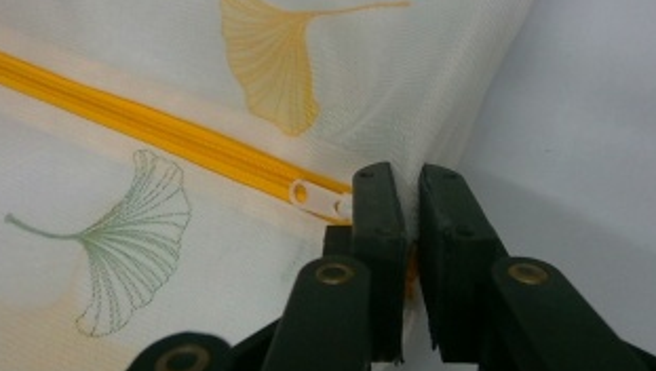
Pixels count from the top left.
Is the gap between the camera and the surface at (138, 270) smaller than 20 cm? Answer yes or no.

yes

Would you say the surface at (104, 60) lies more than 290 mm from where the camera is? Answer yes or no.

no

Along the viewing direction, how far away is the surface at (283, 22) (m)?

The camera is 0.156 m from the surface at (283, 22).

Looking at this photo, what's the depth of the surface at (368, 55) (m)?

Looks like 0.143 m.

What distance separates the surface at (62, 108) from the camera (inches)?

The surface at (62, 108) sits about 6.6 in away.

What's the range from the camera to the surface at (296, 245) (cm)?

I'd say 12.6 cm.

